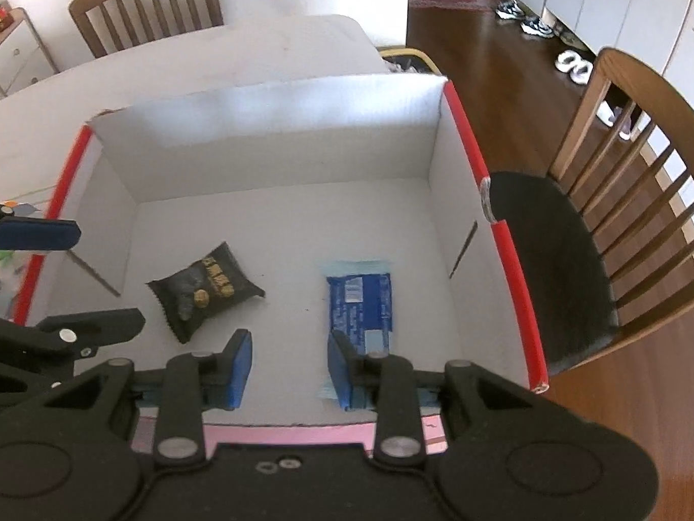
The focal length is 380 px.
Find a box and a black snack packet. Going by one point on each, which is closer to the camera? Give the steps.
Box: pixel (314, 173), depth ~ 31.5 cm
Black snack packet: pixel (213, 285), depth ~ 25.9 cm
Depths: 25.9 < 31.5
Closer to the camera: black snack packet
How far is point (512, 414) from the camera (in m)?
0.059
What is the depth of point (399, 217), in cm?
29.9
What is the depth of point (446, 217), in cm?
26.1
